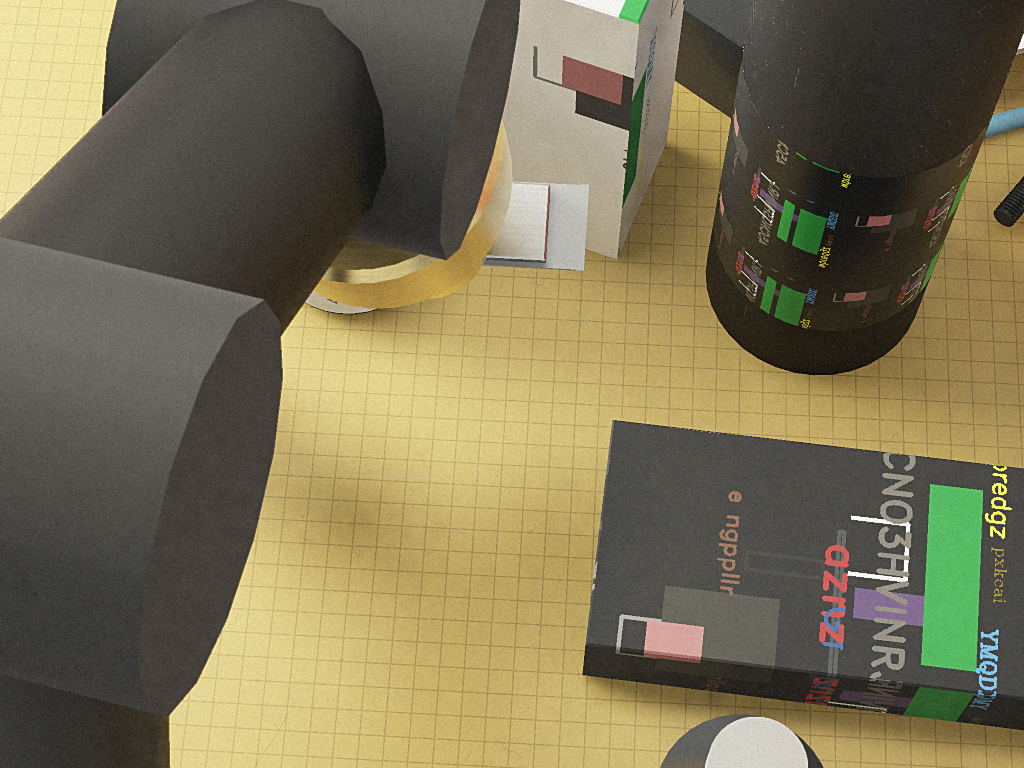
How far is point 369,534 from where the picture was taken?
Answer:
approximately 32.2 inches
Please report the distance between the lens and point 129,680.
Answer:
approximately 12.7 inches
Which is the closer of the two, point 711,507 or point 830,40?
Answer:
point 830,40
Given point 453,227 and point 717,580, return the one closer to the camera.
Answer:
point 453,227
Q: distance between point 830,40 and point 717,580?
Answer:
approximately 8.5 inches
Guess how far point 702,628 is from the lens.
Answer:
approximately 30.0 inches
